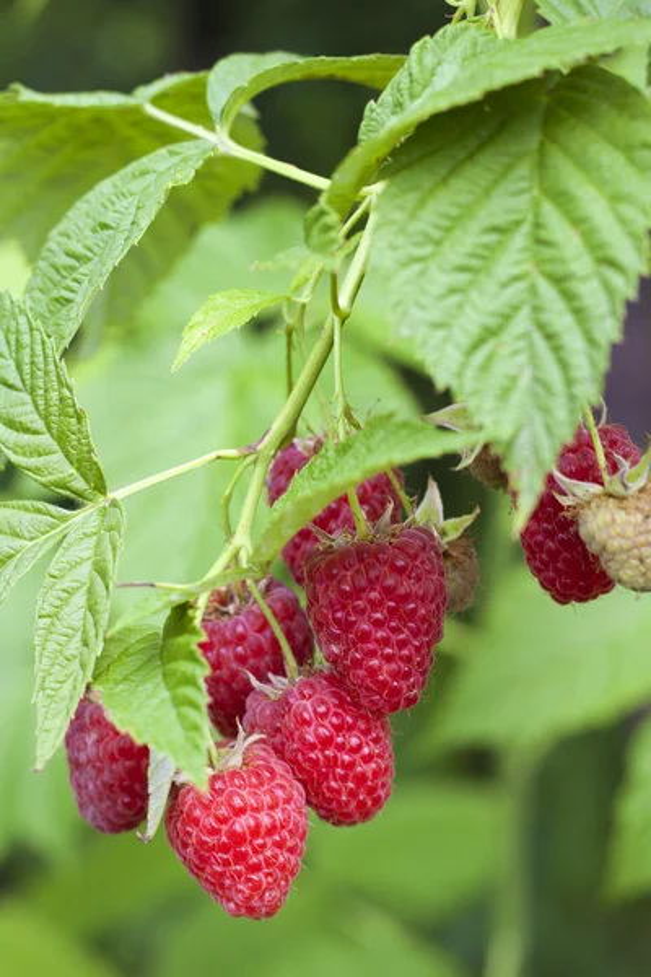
Actual length of the green leaf seen at (74,619), please. [mm] Digits only. Answer: 38
narrower than 8 mm, the raspberry seen at (380,613)? Reply YES or NO. Answer: NO
Depth of the raspberry seen at (380,613) from the viewer (mm)? Digits only. Answer: 296
